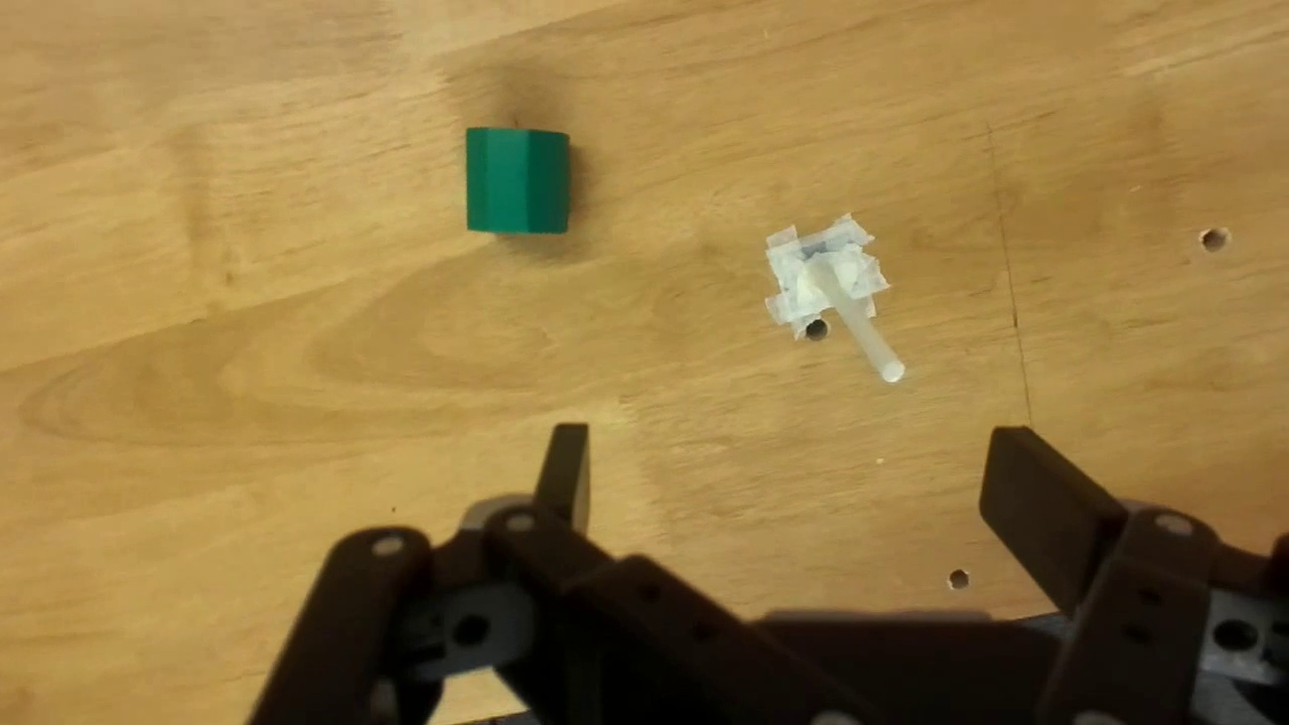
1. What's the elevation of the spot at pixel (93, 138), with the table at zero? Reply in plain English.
Its height is 0 mm.
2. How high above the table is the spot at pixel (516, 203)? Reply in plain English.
Its height is 38 mm.
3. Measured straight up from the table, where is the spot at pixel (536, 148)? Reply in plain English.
Its height is 36 mm.
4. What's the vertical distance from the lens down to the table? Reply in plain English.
It's 311 mm up.
